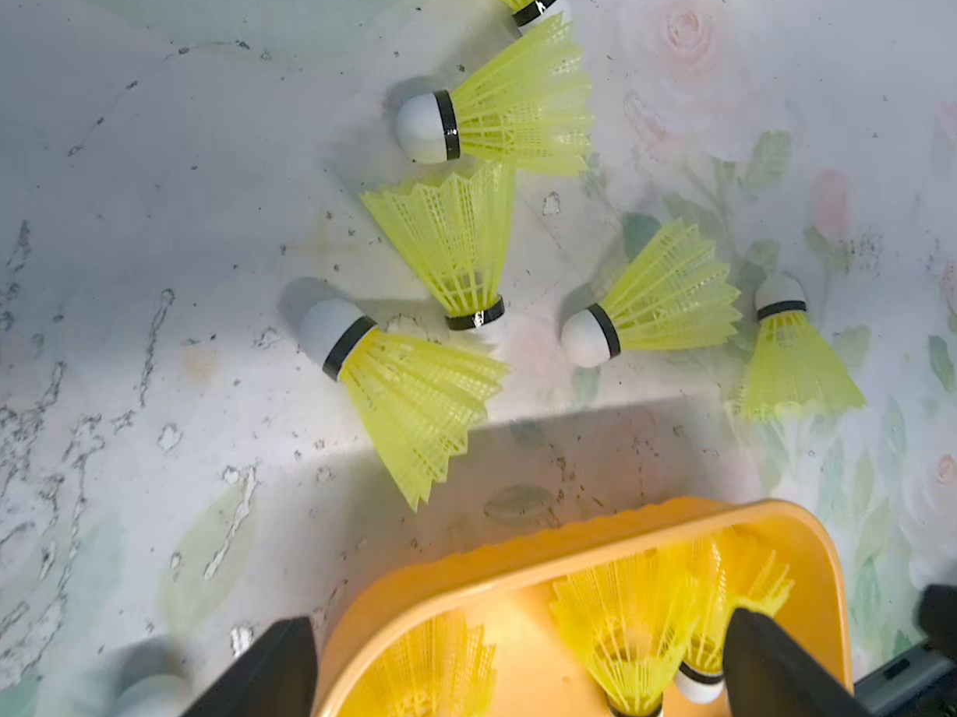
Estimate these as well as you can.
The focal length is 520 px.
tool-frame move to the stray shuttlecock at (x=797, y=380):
149mm to the right, 65mm down, 176mm forward
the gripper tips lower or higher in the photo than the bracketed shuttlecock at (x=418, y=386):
Lower
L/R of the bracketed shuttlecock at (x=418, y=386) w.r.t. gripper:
Left
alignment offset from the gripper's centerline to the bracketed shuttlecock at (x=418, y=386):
38mm to the left, 21mm down
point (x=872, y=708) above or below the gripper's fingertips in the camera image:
Below
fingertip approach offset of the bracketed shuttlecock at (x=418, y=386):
103mm
